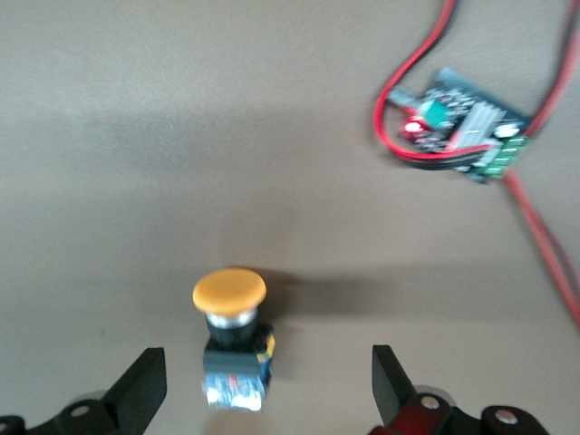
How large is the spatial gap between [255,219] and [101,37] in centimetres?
12.1

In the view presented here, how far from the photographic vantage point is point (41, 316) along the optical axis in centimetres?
23.9

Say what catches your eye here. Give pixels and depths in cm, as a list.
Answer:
- yellow button (230,339): 19.4 cm
- small circuit board (459,136): 15.9 cm

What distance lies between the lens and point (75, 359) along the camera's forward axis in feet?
0.811

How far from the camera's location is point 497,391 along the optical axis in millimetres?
209

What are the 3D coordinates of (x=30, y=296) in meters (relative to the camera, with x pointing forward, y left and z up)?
(0.235, 0.177, -0.051)

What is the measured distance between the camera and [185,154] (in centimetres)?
19.0

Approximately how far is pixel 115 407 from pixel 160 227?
112 millimetres

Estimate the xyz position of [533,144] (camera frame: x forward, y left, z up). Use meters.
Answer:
(0.165, -0.114, 0.037)

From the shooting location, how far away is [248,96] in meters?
0.176

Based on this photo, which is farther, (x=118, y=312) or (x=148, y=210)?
(x=118, y=312)

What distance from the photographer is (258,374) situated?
19.7 cm

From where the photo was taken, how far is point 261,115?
7.01 inches

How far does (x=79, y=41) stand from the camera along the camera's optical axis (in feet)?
0.586

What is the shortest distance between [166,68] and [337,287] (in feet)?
0.488

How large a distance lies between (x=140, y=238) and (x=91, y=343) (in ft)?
0.307

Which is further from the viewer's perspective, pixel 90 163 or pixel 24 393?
pixel 24 393

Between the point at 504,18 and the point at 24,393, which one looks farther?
the point at 24,393
